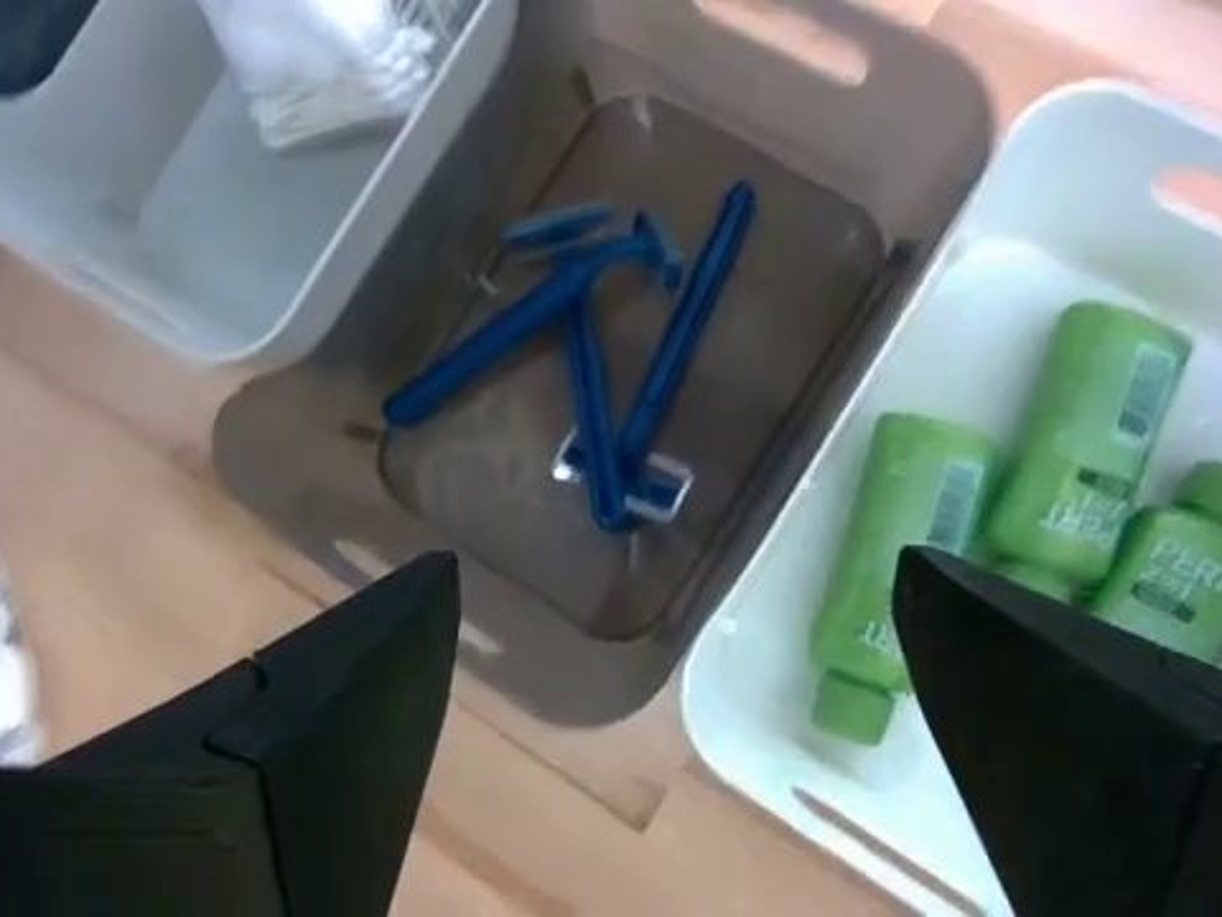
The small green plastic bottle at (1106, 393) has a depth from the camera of 24 cm.
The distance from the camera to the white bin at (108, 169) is 30 cm.
